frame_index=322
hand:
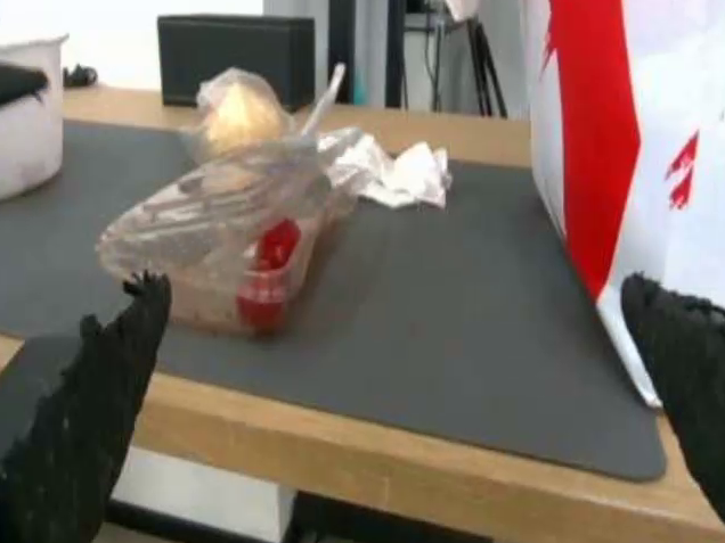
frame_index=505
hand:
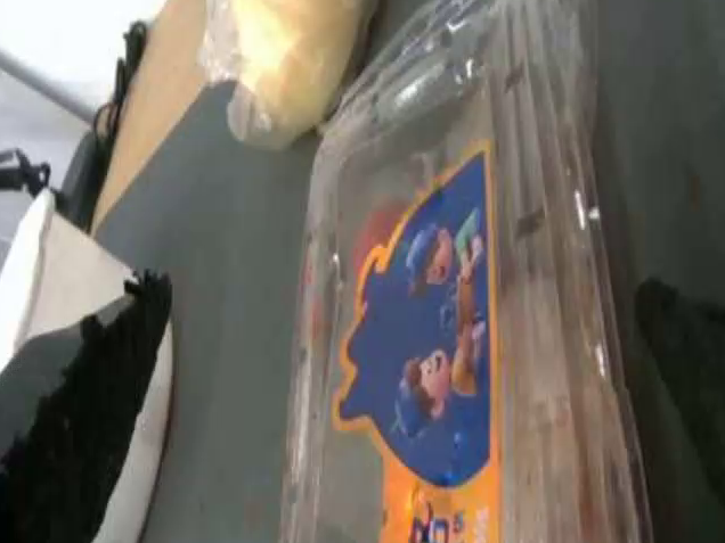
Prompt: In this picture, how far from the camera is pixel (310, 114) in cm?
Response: 26.6 cm

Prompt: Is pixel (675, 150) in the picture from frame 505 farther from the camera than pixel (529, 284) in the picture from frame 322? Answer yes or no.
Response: no

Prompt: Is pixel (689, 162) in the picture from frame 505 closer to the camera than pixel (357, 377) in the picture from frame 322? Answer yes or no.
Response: yes

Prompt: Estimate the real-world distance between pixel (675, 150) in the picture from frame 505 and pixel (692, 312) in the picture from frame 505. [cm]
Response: 4.6 cm

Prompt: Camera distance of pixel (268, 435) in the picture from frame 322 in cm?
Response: 23.9 cm

